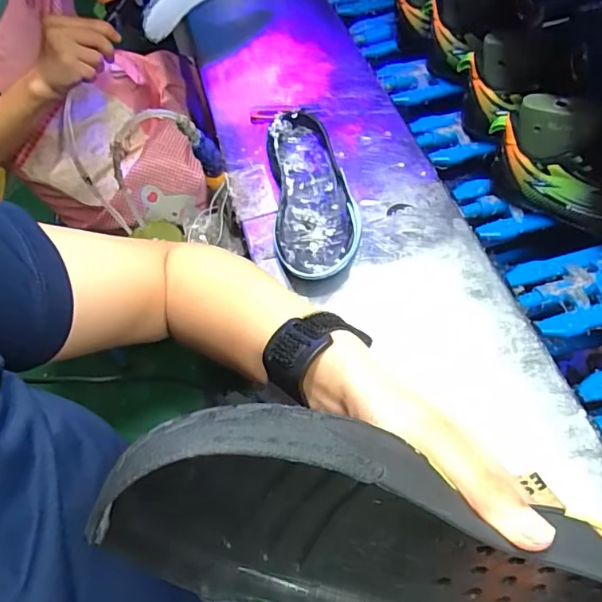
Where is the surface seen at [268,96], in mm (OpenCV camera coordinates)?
(-44, -289, 716)

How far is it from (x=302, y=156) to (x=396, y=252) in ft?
0.563

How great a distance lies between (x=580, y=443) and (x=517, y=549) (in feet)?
0.876

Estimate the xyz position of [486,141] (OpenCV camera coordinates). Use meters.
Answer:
(0.253, -0.217, 0.674)

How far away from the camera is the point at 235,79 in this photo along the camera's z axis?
0.741 m

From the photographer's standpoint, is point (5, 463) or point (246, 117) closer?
point (5, 463)

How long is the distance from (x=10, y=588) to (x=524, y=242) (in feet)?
2.651

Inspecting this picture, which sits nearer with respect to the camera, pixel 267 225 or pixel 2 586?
pixel 2 586

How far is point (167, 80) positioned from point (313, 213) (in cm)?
58.4

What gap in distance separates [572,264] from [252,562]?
492 millimetres

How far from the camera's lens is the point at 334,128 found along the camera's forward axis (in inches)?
26.16

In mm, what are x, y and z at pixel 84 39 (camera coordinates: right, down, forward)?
(-268, -326, 644)

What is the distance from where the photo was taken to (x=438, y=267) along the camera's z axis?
20.54 inches

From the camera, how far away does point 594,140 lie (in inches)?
19.75

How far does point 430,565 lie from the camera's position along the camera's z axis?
0.207 metres

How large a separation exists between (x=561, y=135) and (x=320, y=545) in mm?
493

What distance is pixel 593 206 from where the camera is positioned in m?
0.541

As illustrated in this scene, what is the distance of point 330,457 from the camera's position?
14.5 cm

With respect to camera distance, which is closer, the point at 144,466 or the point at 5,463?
the point at 144,466

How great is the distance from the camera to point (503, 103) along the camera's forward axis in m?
0.619

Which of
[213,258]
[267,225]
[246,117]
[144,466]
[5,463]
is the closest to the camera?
[144,466]

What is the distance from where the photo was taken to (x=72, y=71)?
2.127 feet

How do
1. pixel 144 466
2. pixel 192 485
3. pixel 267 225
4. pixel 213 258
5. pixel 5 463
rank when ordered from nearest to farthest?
pixel 144 466 → pixel 192 485 → pixel 5 463 → pixel 213 258 → pixel 267 225
